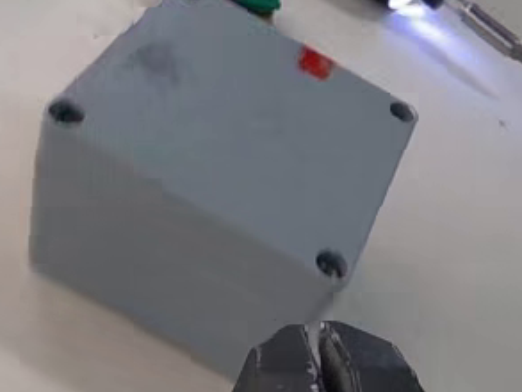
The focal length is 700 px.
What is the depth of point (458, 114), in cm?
29.9
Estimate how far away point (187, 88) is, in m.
0.17
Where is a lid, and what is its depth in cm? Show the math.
Location: (230, 70)
Edges: (110, 46), (377, 208)
Apparent size = √((377 - 110)² + (208 - 46)²) = 312 px
Real size ≈ 7.5 cm
Depth = focal length · real size / apparent size = 700 · 7.5 / 312 = 16.8 cm
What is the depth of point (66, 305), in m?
0.19
